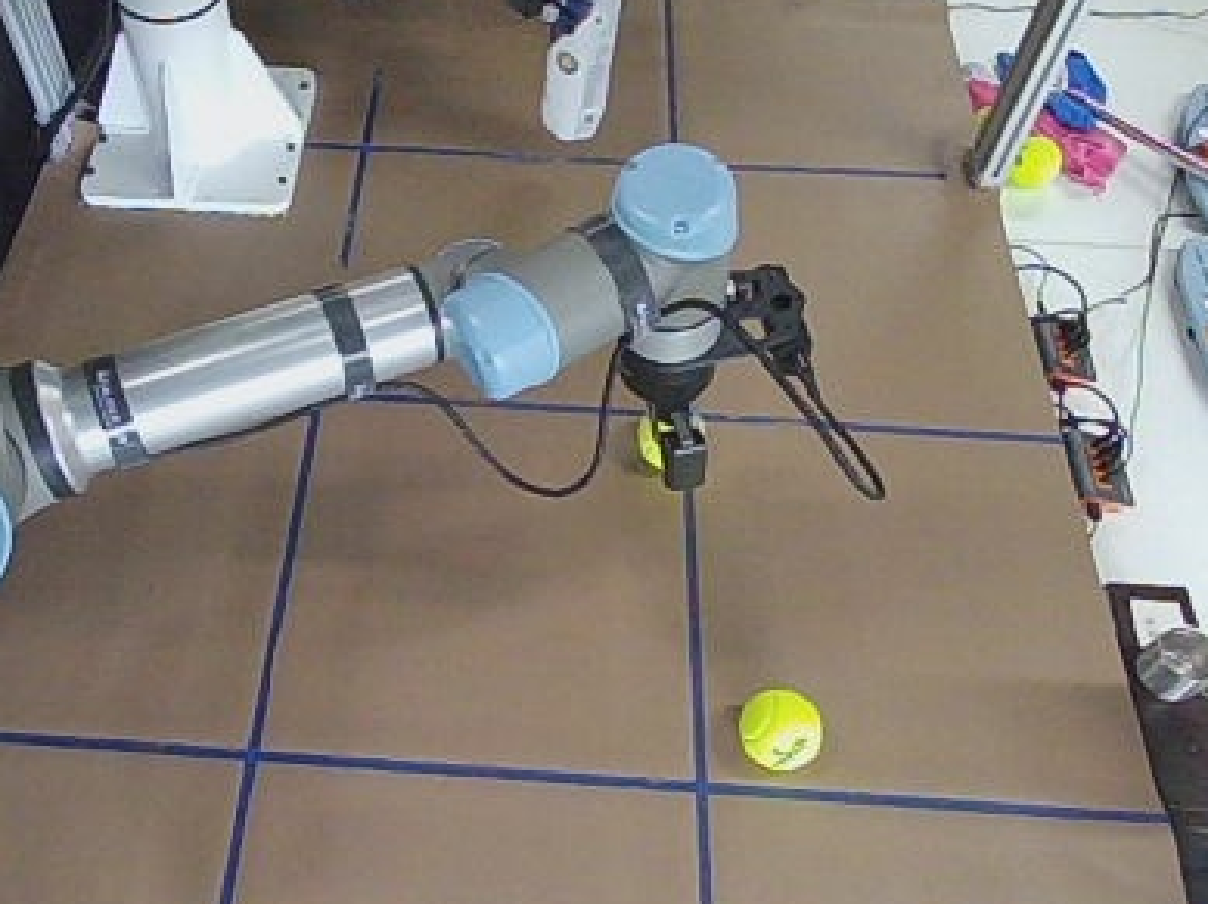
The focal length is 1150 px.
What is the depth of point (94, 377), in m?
0.758
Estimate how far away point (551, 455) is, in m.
1.207
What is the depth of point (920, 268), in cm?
135.9
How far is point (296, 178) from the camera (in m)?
1.430
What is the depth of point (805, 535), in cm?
115.2
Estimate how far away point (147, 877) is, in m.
0.964
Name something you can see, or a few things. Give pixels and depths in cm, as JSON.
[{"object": "small metal cup", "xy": [1172, 663], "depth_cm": 108.0}, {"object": "aluminium frame post", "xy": [1041, 57], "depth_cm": 128.2}, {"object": "blue cloth", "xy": [1085, 82], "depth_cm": 170.0}, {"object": "pink cloth", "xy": [1094, 156], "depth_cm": 160.2}]
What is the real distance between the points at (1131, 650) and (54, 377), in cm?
99.4
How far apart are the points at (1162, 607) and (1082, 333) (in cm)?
37.4
